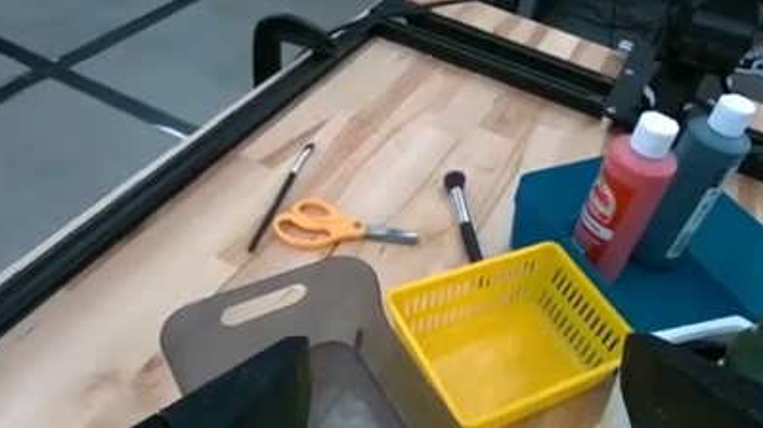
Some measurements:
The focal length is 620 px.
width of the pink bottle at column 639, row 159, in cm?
4.6 cm
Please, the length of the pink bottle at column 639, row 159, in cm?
12.4 cm
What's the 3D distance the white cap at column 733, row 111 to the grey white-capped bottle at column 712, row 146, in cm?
2.9 cm
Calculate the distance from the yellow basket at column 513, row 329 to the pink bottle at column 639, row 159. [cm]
16.0 cm
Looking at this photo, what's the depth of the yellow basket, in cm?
49.2 cm
